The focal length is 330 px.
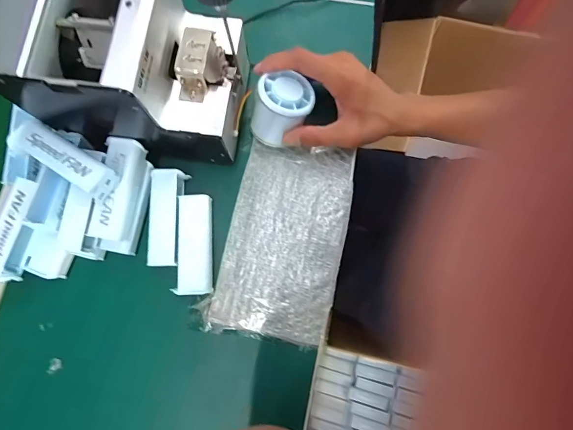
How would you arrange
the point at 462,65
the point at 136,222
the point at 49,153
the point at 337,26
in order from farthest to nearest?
the point at 462,65, the point at 337,26, the point at 136,222, the point at 49,153

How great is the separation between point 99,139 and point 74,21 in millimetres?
118

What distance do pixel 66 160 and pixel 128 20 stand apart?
0.136 m

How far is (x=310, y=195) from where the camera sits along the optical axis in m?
0.365

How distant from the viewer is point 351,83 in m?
0.314

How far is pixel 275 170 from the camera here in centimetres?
37.3

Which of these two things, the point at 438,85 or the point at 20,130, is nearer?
the point at 20,130

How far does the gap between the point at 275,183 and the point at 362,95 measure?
126 millimetres

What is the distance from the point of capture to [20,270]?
32.9cm

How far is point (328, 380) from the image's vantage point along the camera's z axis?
92.8 cm

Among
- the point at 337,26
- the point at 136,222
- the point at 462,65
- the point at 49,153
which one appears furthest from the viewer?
the point at 462,65

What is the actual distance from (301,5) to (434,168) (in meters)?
0.339

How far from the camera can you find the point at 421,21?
32.52 inches

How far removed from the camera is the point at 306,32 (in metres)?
0.436

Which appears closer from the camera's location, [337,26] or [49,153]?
[49,153]

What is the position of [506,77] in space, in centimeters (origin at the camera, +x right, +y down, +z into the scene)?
(54.6, -34.2, 85.7)

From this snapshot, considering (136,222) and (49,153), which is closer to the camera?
(49,153)

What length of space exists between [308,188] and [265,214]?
5.5cm

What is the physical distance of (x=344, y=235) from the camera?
35.7 centimetres

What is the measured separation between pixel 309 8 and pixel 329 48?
57 millimetres

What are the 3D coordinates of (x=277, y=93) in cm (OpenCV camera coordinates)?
(-0.9, -11.6, 31.7)

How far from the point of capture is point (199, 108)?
0.303 meters

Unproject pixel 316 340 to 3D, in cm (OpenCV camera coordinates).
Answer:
(2.9, 12.7, 33.7)
